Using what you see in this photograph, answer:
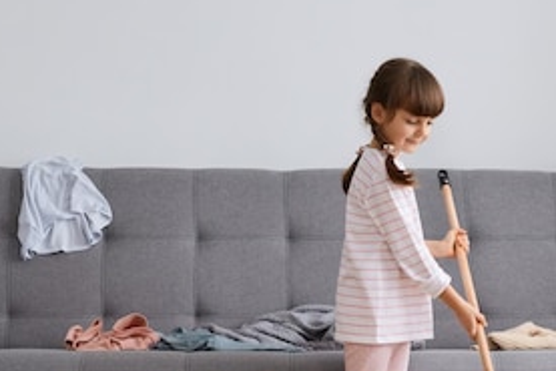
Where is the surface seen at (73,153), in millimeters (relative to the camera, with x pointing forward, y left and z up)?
(4712, 637, 99)

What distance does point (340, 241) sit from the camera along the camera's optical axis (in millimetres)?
4417

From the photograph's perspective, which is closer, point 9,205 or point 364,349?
point 364,349

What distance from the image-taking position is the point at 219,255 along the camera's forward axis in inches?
173

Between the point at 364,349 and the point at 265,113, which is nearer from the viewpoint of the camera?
the point at 364,349

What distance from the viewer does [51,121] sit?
4.71m

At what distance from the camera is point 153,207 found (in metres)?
4.43

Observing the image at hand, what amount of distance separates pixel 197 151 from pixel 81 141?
36 centimetres

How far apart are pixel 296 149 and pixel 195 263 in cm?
56

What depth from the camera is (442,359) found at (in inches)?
150

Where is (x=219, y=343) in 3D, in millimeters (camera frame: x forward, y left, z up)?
(3966, 155, -421)

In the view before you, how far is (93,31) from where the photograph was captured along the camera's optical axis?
15.5 feet

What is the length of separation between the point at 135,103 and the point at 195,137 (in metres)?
0.21

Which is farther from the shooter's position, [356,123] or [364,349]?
[356,123]

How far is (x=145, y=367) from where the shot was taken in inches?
149

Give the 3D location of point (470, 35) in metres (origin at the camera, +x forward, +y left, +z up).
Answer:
(4.74, -0.61, 0.48)

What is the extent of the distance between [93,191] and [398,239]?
1.22 m

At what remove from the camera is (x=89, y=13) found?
186 inches

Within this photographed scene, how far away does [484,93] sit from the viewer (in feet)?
15.5

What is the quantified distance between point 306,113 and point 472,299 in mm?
1302

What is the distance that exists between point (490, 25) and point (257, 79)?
2.48 feet
